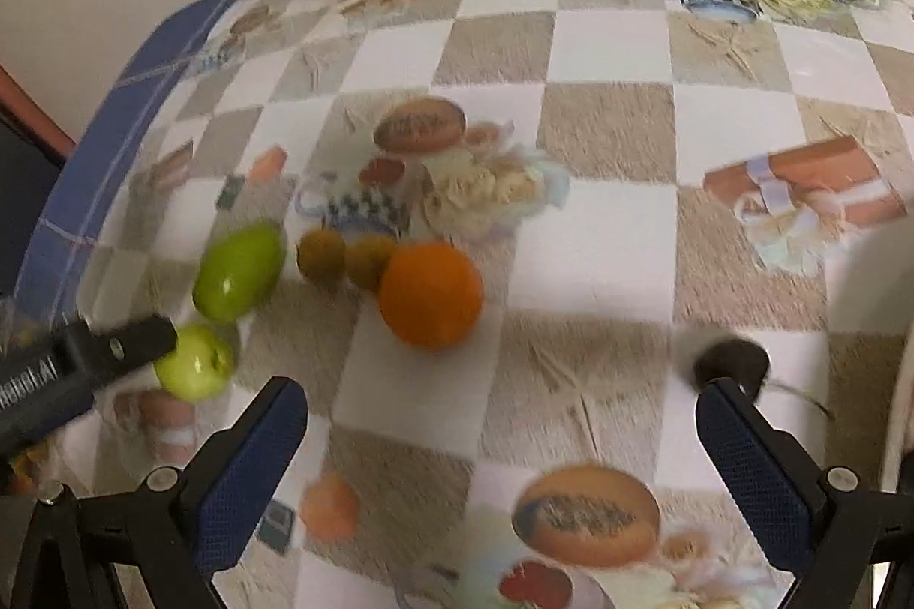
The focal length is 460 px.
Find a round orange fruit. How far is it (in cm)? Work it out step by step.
Position in the image: (431, 290)
Edges: (430, 242), (430, 349)
Size in the image = 349 − 242 = 107 px
True size ≈ 3.9 cm
Distance from the camera = focal length × true size / size in the image = 460 × 3.9 / 107 = 16.8 cm
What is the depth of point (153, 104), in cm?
36.7
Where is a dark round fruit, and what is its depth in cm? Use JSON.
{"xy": [735, 358], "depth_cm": 13.7}
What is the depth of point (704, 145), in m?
0.19
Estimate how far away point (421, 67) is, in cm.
25.9
